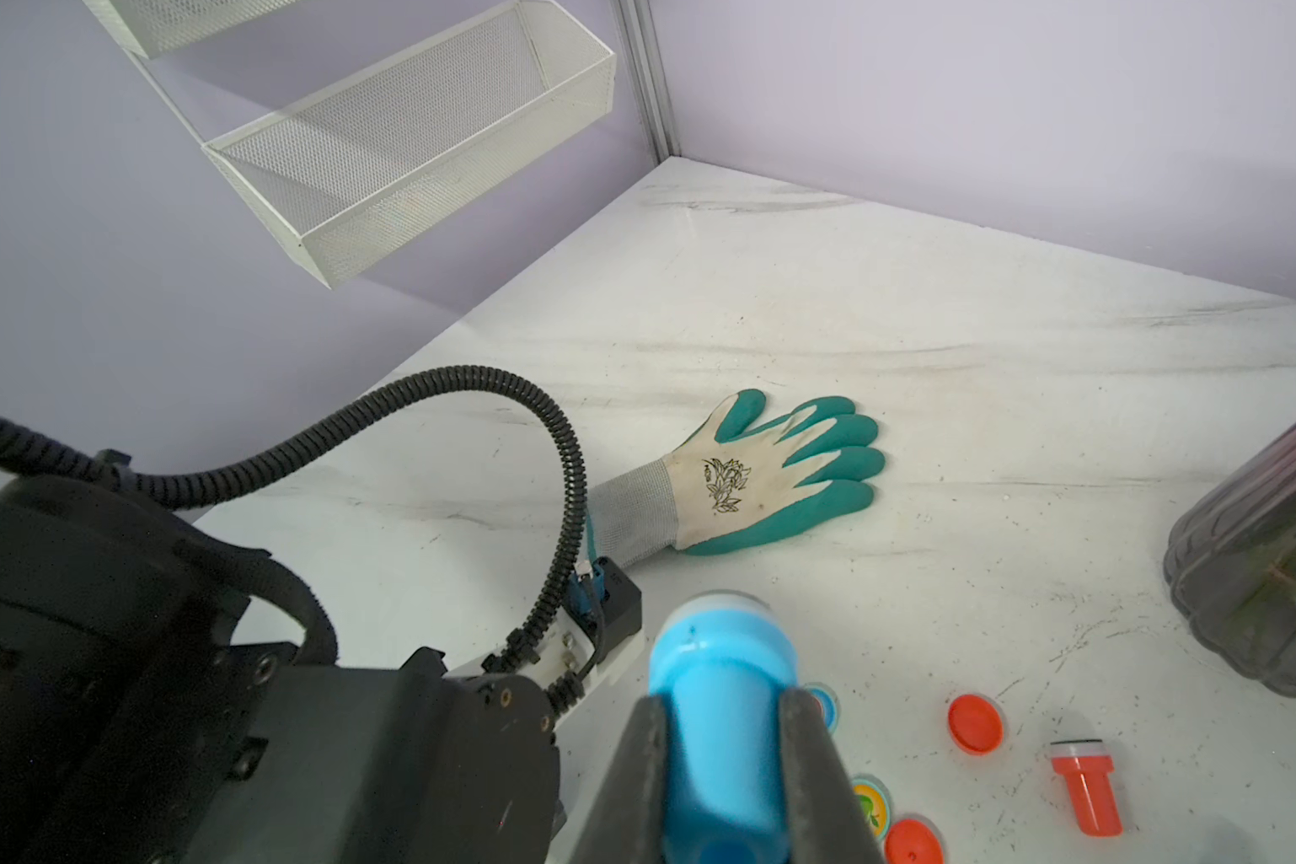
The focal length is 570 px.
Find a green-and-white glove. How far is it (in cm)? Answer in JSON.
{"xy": [742, 485], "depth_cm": 41.7}
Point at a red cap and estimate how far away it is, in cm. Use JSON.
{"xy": [973, 714], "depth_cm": 30.4}
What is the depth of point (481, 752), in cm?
13.7
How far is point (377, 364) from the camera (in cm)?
63.3
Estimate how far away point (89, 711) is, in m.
0.12
